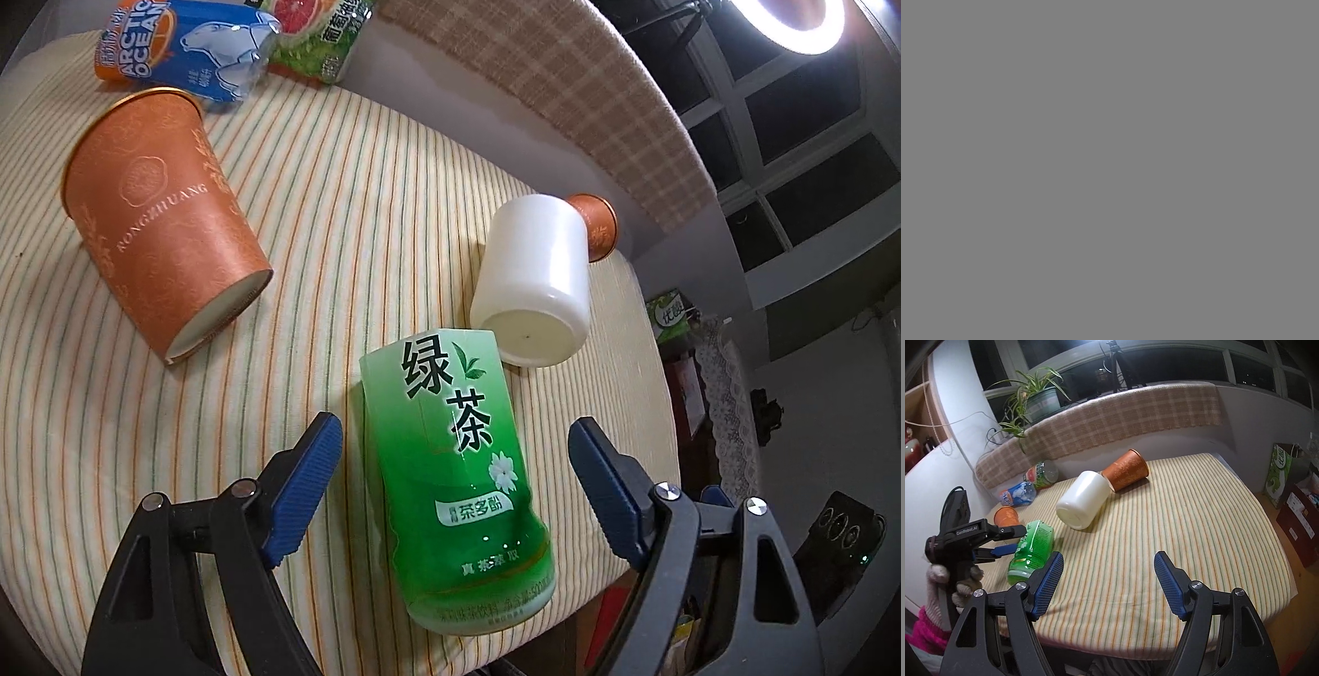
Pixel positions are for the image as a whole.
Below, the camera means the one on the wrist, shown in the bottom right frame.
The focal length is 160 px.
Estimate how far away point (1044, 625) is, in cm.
17.4
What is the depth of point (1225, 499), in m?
0.235
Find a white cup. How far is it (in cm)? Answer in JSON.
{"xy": [1083, 500], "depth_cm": 26.3}
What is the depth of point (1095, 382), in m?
0.857
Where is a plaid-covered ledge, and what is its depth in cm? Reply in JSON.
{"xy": [1125, 417], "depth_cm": 36.6}
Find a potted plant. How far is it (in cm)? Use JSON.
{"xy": [1033, 399], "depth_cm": 41.8}
